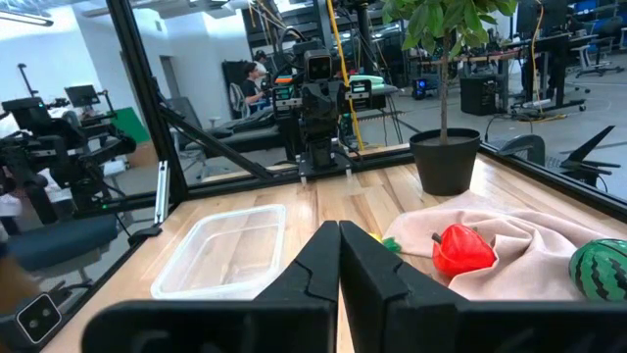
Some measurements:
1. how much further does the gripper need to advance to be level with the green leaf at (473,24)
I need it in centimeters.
38.1 centimeters
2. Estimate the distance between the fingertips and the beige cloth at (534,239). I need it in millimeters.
346 millimeters
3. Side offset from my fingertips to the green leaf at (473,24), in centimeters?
21.1 centimeters to the right
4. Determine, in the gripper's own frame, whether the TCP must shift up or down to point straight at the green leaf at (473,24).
up
